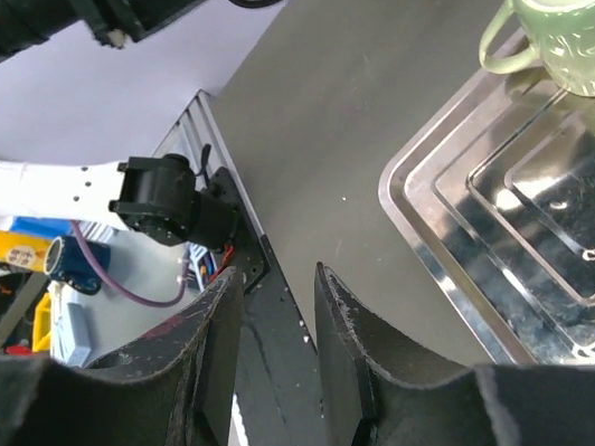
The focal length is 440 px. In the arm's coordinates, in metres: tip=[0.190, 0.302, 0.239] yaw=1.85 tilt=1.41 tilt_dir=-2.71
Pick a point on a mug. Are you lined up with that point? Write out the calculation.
Mug: at (576, 0)
Spot straight below the gripper: (506, 357)
Gap right in the image ≈ 0.109 m
Gap up in the image ≈ 0.171 m
Image right, in the arm's axes = (cos(yaw), sin(yaw)) = (cos(1.85), sin(1.85)) = (-0.276, 0.961)
Image up, in the arm's axes = (-sin(yaw), cos(yaw)) = (-0.961, -0.276)
Move = gap right · image right + gap up · image up = 0.109 · (-0.276, 0.961) + 0.171 · (-0.961, -0.276) = (-0.194, 0.058) m
New position = tip + move = (0.190, 0.302) + (-0.194, 0.058) = (-0.004, 0.360) m
Length of the move = √((-0.194)² + 0.058²) = 0.202 m
Lined up (within 0.02 m)? 0.202 ≥ 0.02, so no
